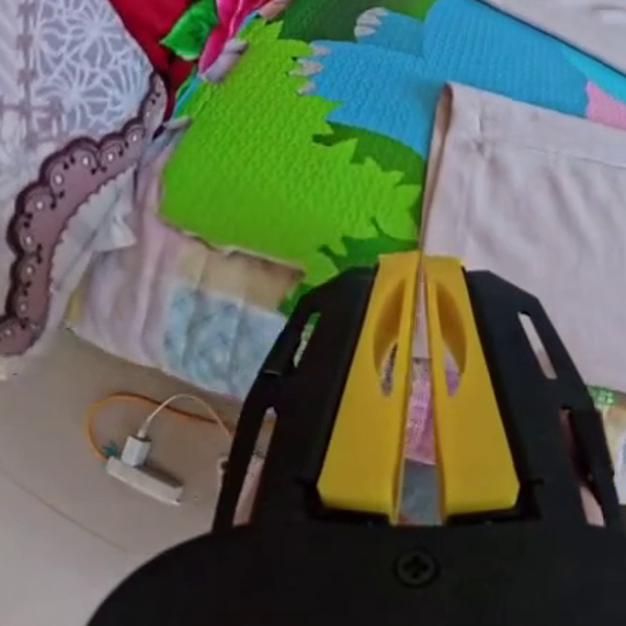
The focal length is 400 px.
Q: Where along the depth axis is the power strip @ (145, 471), counting from the camera? Round it. Spell it out.
A: Seventy-two centimetres
Q: So how far away from us is the point at (186, 80) in this picture? Round it. Spell it out.
A: Twenty-one centimetres
Q: In this photo, does the colourful play-mat cover @ (308, 154) lie less than 40 centimetres from the point the shot was taken from? Answer yes or no.
A: Yes
Q: Who's farther from the camera here, the point at (168, 77) or the point at (491, 362)?
A: The point at (168, 77)
Q: Quick one: the point at (129, 195) nearer the lens than the point at (213, 457)? Answer yes or no.
A: Yes
Q: How far does the camera sit from the point at (510, 259)? Round it. Spell it out.
A: Twenty-one centimetres
Q: Estimate the real-world distance between the point at (510, 259) and the point at (129, 195). Round it. Spell it out.
A: Twenty-four centimetres
Q: Distance from the colourful play-mat cover @ (308, 154) to the power strip @ (145, 471)? Round it. Spell it out.
A: Seventy-one centimetres
